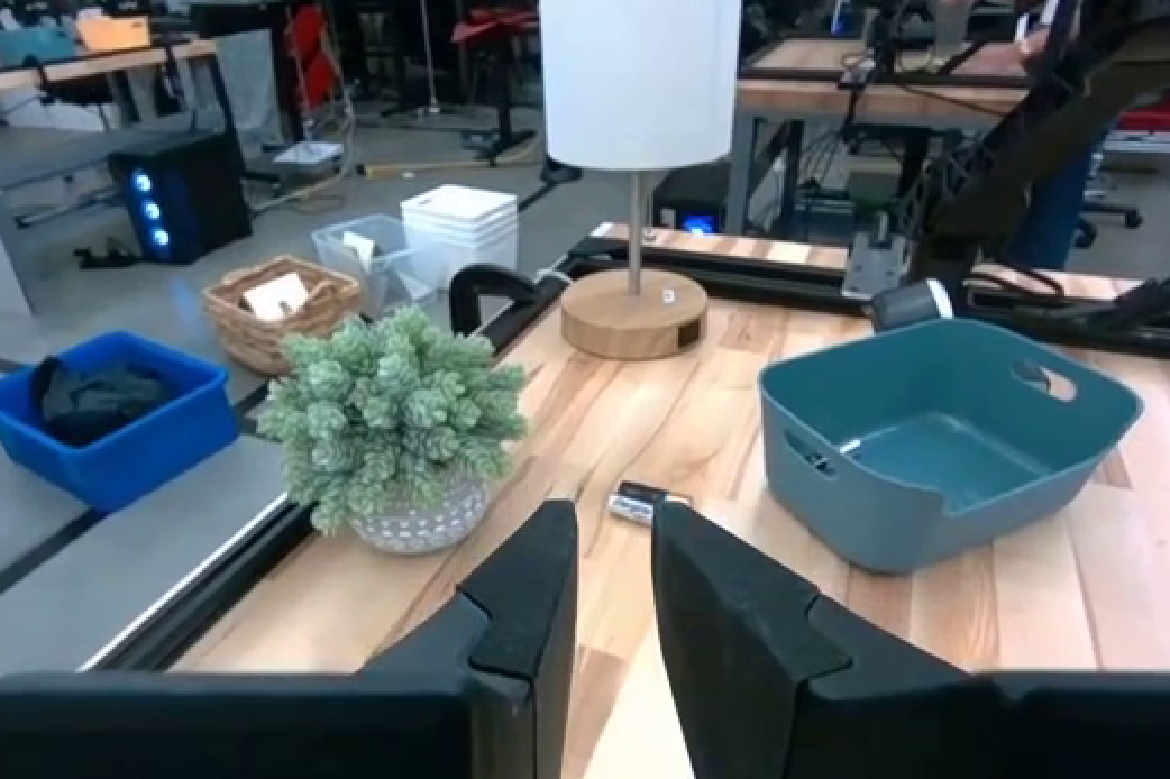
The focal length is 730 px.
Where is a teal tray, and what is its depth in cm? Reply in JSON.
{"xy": [944, 429], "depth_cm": 53.3}
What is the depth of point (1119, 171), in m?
3.45
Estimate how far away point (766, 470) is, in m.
0.48
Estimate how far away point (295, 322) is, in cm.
227.6
